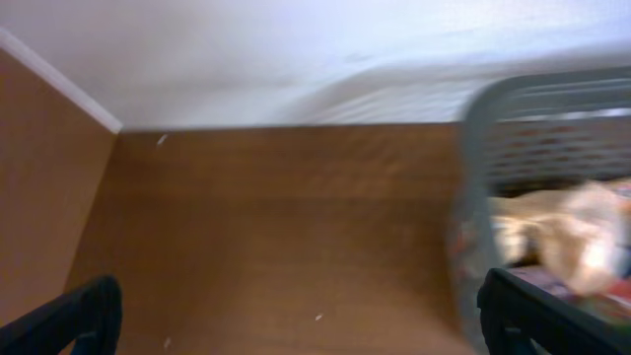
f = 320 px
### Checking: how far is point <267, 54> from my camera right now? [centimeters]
46.5

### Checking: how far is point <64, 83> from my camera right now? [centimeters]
55.3

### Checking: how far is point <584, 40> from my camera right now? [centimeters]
41.3

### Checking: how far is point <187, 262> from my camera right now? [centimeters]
55.6

